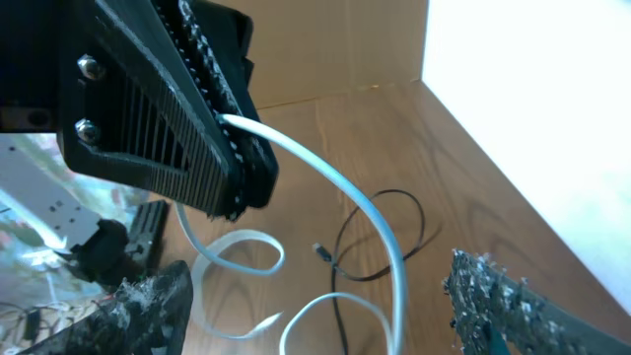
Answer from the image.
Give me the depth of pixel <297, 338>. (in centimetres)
It's about 48.8 centimetres away.
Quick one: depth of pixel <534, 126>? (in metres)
Roughly 0.556 metres from the viewpoint.
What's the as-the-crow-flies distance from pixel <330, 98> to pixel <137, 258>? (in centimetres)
About 68.6 centimetres apart.
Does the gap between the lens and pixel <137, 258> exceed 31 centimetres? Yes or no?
yes
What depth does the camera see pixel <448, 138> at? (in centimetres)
Somewhere near 77.9 centimetres.
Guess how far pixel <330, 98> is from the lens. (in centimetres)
Maybe 100.2 centimetres.
